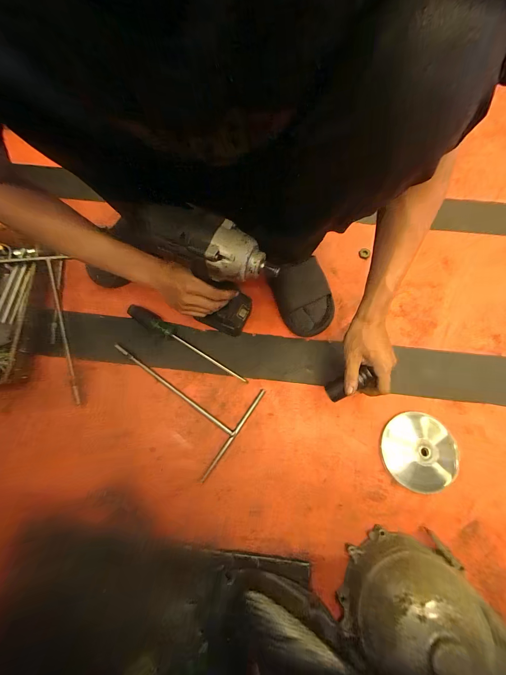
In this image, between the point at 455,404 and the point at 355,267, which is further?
the point at 355,267

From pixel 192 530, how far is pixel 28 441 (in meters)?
0.35

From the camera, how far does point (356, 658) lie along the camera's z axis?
0.33 m

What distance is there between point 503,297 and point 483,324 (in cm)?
9.2

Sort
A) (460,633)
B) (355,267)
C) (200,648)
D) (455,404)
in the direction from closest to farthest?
(460,633) < (200,648) < (455,404) < (355,267)

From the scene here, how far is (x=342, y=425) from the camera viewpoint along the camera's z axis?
0.48 metres

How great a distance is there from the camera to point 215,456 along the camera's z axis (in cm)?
46.9

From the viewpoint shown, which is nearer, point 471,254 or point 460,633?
point 460,633

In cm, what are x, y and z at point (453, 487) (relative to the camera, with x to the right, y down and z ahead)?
(34.9, 26.1, 44.5)

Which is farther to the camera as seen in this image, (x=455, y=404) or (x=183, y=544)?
(x=455, y=404)

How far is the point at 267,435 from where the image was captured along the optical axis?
0.48 meters

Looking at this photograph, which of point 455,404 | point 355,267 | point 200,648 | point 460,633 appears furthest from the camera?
point 355,267

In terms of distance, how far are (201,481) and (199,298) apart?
32.3 centimetres

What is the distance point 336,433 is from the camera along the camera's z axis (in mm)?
479

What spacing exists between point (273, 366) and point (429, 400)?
0.30 metres

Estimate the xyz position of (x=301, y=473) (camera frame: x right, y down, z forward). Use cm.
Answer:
(8.8, 24.7, 46.1)

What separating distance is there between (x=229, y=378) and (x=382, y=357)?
28.5 cm

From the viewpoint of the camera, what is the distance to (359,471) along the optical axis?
461 mm

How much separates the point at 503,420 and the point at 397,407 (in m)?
0.20

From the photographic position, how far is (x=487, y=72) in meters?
0.15

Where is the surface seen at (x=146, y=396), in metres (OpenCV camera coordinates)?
(-0.211, 0.117, 0.507)

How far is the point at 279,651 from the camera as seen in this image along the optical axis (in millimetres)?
355

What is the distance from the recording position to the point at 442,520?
0.43m
